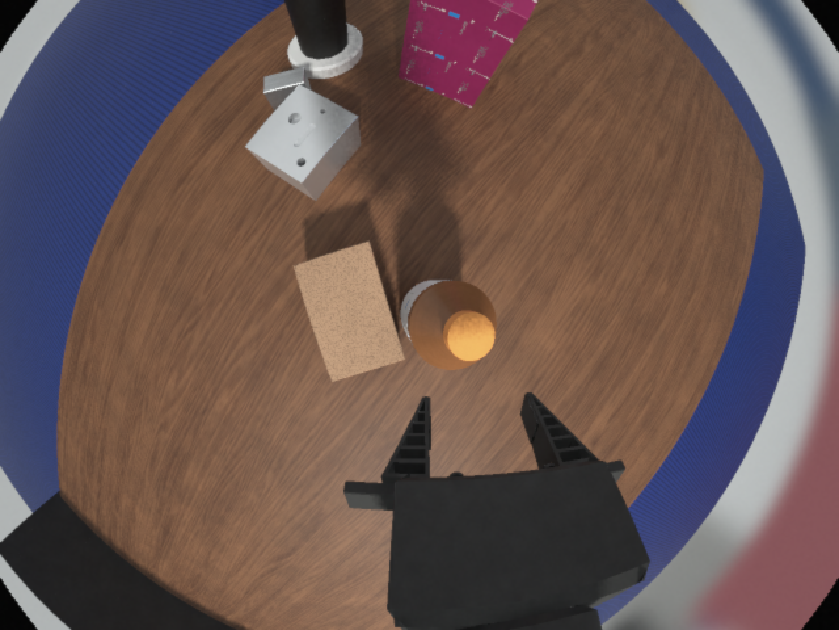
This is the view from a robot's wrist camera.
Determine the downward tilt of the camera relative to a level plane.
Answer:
80°.
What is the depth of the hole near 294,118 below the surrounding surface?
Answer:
1.0 centimetres.
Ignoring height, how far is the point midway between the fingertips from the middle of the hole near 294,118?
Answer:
24.7 centimetres.
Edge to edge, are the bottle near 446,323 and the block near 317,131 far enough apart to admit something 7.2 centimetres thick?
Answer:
Yes.
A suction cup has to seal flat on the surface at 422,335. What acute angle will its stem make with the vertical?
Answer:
53°.
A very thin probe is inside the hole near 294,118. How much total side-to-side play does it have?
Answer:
1.2 centimetres.
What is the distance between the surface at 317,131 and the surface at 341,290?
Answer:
14.2 centimetres.
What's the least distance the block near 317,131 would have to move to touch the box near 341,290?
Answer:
6.4 centimetres.
